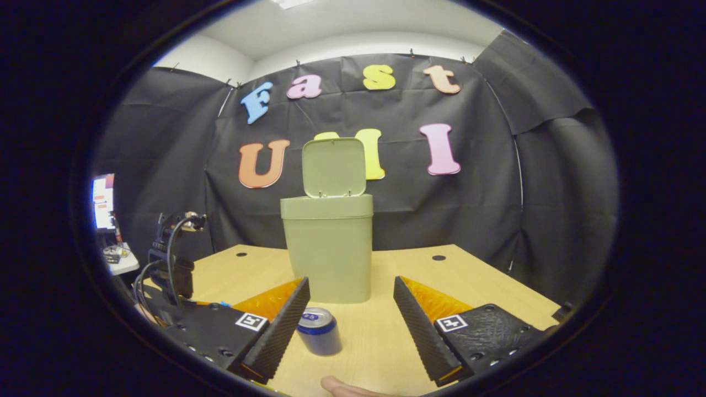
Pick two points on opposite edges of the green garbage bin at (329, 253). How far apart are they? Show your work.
Real span: about 18.1 cm
Opposite edges: (284, 224), (372, 218)
Span in the image = sqrt((372 - 284)^2 + (224 - 218)^2) = 88 px
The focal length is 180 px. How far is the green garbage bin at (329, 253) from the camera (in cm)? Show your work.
Depth = focal length * real span / span in the image = 180 * 18.1 / 88 = 37.0 cm
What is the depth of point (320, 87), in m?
0.858
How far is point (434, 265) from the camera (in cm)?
55.6
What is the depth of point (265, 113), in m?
0.872
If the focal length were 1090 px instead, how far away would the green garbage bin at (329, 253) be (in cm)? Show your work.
Depth = focal length * real span / span in the image = 1090 * 18.1 / 88 = 224.2 cm
